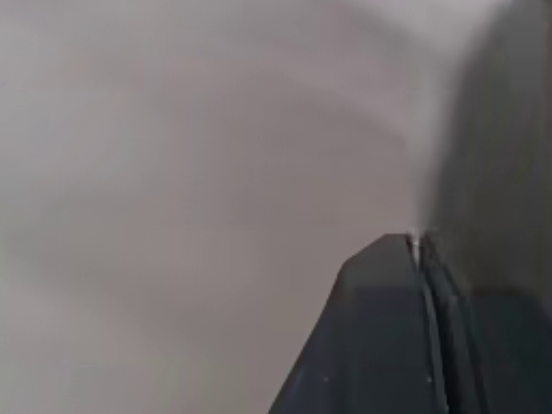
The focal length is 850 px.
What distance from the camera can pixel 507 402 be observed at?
6.4cm

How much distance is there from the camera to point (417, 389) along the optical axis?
66 mm

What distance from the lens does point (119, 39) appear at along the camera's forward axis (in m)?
0.226

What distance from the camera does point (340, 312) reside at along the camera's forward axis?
0.247ft

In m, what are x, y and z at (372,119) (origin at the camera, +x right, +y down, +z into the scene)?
(0.028, -0.026, 0.247)

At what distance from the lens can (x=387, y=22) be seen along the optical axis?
293 millimetres

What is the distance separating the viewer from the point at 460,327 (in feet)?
0.237

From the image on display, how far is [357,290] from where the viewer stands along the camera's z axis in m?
0.078

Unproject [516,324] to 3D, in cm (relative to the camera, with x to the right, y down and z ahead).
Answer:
(2.1, 1.0, 7.2)

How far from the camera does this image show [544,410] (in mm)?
64

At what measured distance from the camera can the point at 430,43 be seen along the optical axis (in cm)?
29.6
